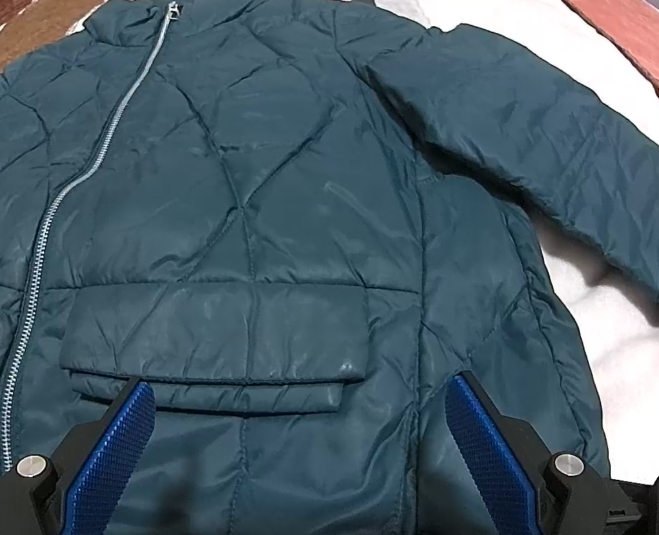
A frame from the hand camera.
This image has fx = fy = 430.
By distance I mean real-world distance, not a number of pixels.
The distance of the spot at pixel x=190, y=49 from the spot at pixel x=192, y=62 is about 3 centimetres.
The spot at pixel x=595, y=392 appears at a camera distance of 15 centimetres.
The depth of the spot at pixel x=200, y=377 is 16 centimetres.
